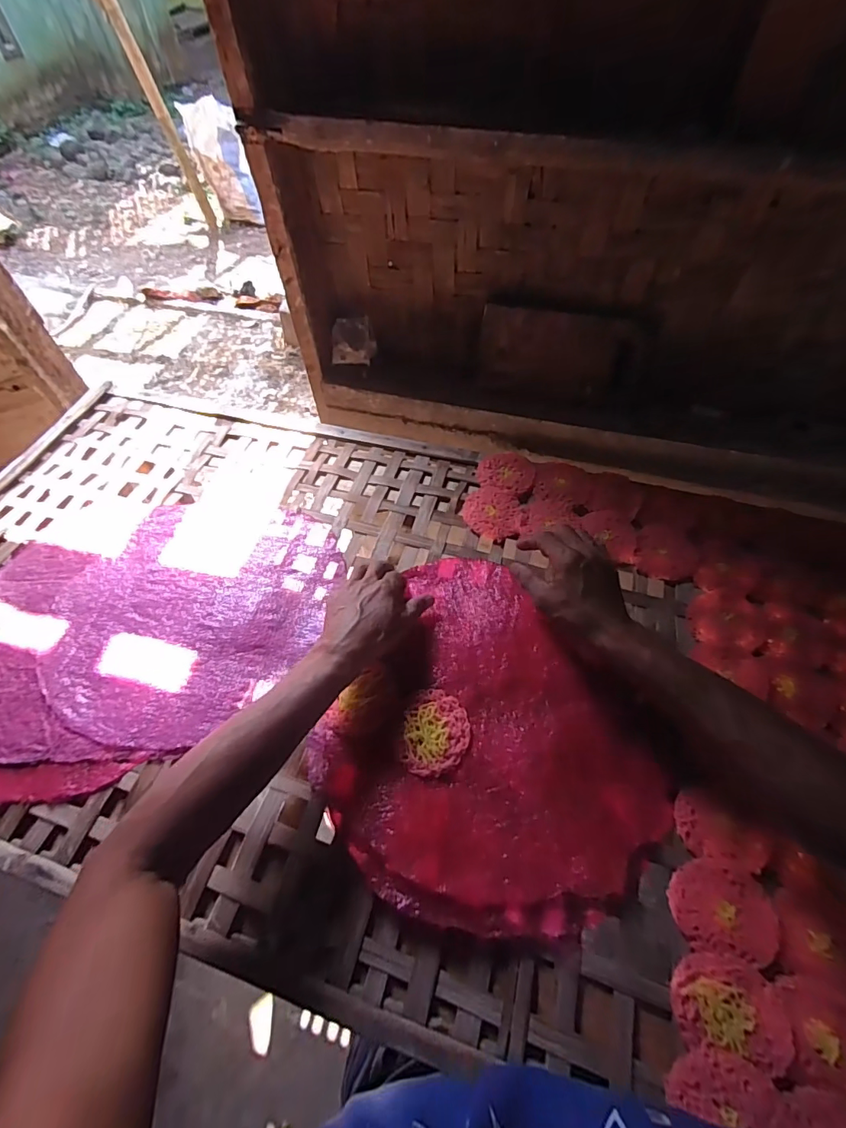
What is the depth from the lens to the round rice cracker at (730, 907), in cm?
40.8
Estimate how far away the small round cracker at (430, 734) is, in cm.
48.2
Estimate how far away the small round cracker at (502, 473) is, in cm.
68.1
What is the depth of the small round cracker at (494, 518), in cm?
64.6
